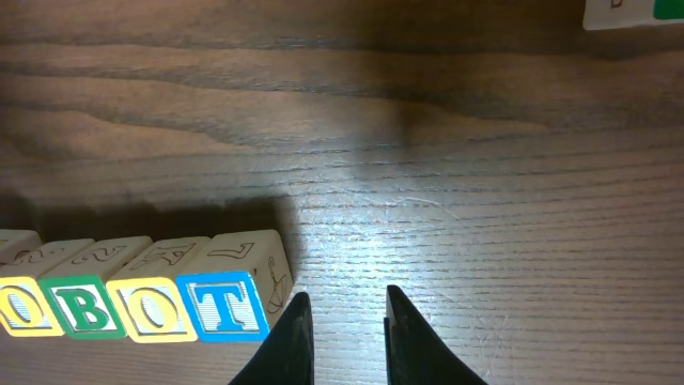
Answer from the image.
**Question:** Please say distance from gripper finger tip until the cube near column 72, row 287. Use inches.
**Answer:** I estimate 4in.

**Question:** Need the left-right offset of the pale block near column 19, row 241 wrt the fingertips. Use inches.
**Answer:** Best guess: 6in left.

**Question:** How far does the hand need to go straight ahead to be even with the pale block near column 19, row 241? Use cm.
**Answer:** 6cm more.

